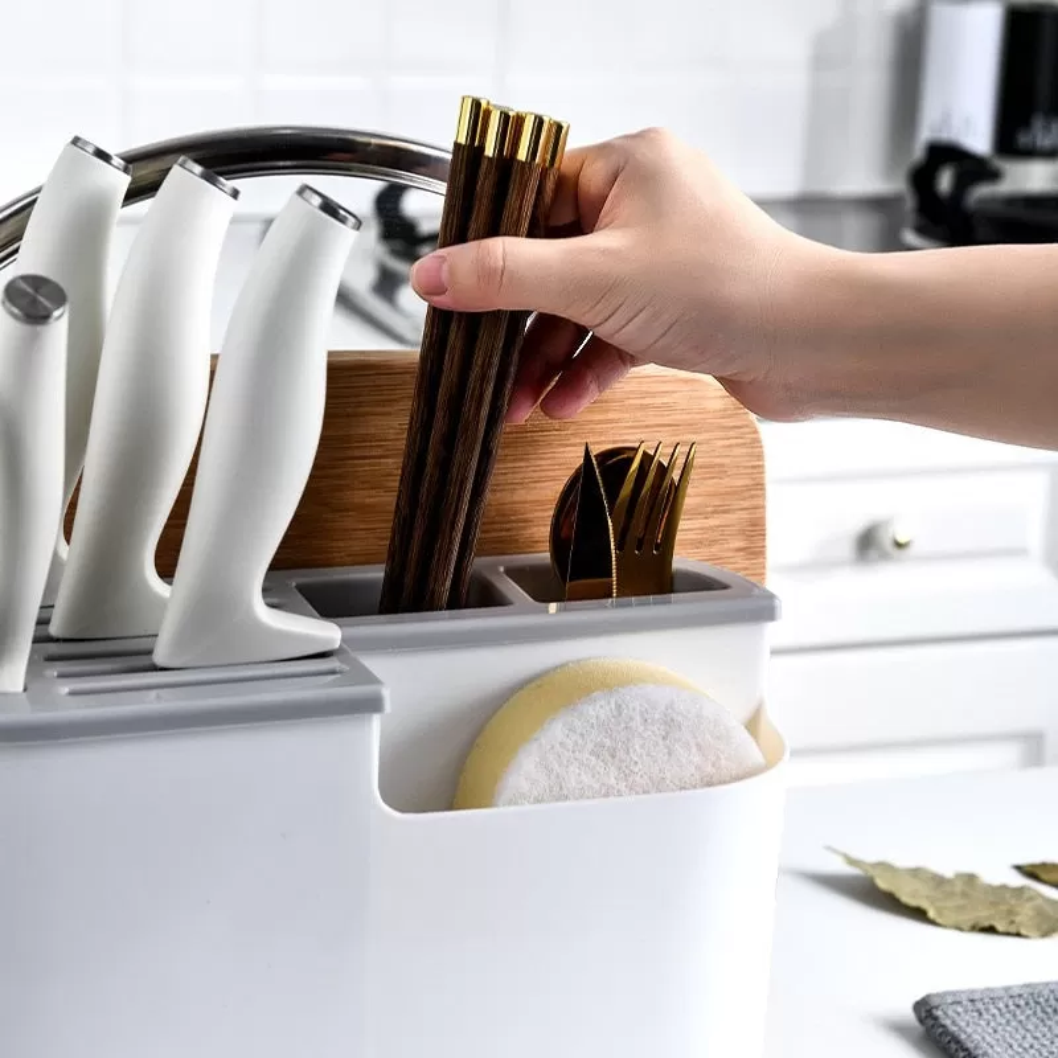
(1) Compute the depth of the gold fork in camera coordinates.
[A] 80.8 cm [B] 10.8 cm [C] 21.1 cm [D] 41.3 cm
Solution: [A] 80.8 cm
(2) How far off is the knife with white handle at [146, 411] from whoever took this picture?
[A] 18.3 cm [B] 71.1 cm [C] 36.0 cm
Solution: [B] 71.1 cm
(3) depth from camera for the scouring sponge
[A] 26.1 cm [B] 73.6 cm [C] 43.8 cm
Solution: [B] 73.6 cm
(4) what is distance of the wooden cutting board to the camera
[A] 177.1 cm [B] 20.3 cm [C] 41.7 cm [D] 86.0 cm
Solution: [D] 86.0 cm
(5) How wide is the wooden chopstick at [434, 349] from the gripper's point of view?
Solution: 0.7 cm
